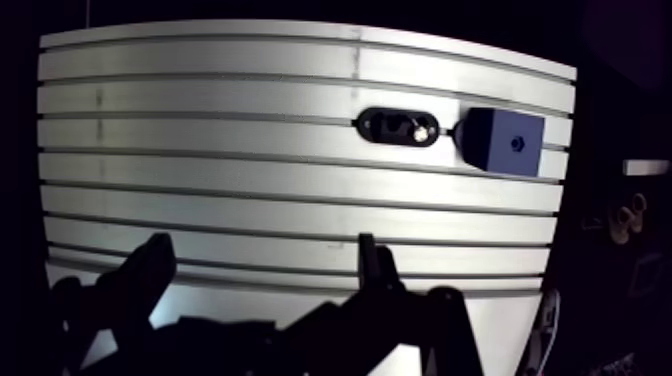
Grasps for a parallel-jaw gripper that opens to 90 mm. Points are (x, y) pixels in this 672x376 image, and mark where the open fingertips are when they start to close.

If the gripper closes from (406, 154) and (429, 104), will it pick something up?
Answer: Yes

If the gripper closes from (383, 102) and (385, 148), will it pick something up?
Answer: Yes

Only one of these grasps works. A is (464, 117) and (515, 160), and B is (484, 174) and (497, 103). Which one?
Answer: B

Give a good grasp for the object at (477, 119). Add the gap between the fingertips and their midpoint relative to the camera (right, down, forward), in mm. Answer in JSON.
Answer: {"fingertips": [[492, 175], [502, 104]], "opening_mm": 90, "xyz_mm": [205, -72, 439]}

